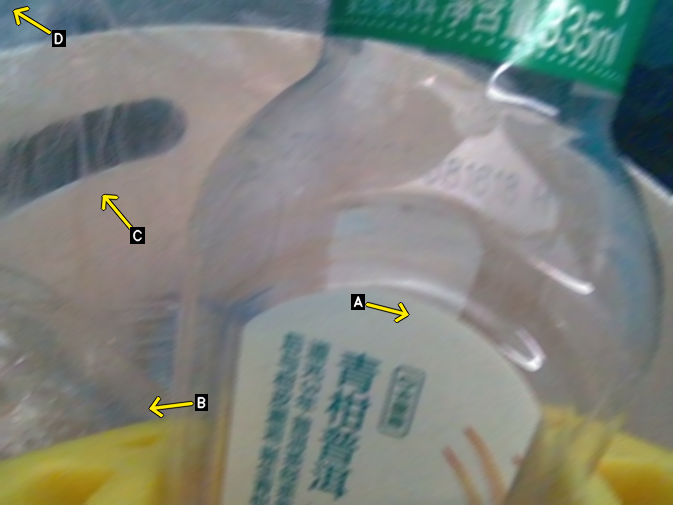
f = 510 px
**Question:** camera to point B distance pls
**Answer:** 0.212 metres

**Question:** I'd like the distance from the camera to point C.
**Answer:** 0.198 metres

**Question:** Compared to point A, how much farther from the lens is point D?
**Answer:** 0.092 metres

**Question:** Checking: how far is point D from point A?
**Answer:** 0.155 metres

